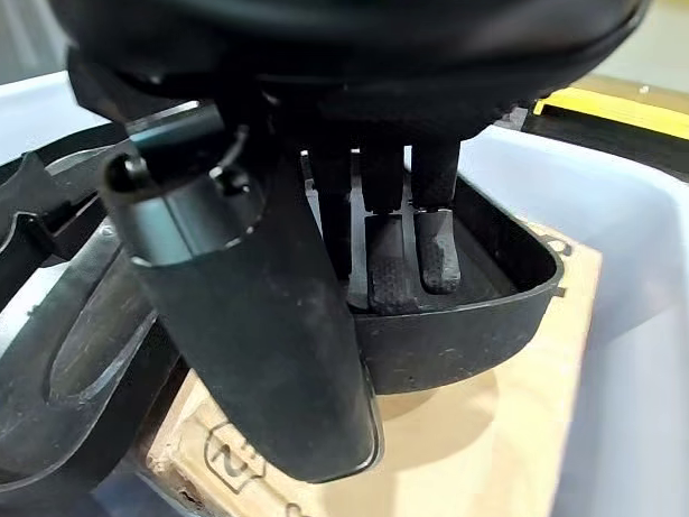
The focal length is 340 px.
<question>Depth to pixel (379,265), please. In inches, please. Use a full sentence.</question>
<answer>Pixel (379,265) has a depth from the camera of 4.1 inches.</answer>
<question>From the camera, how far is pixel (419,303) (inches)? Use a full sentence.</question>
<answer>Pixel (419,303) appears at a camera distance of 3.9 inches.</answer>
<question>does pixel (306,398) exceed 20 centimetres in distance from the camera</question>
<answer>No</answer>
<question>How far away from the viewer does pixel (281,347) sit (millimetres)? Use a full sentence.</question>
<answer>The depth of pixel (281,347) is 68 millimetres.</answer>
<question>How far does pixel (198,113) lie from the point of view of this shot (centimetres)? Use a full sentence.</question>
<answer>Pixel (198,113) sits 5.5 centimetres from the camera.</answer>
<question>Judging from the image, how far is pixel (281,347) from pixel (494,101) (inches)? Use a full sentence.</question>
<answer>As the crow flies, pixel (281,347) to pixel (494,101) is 2.3 inches.</answer>
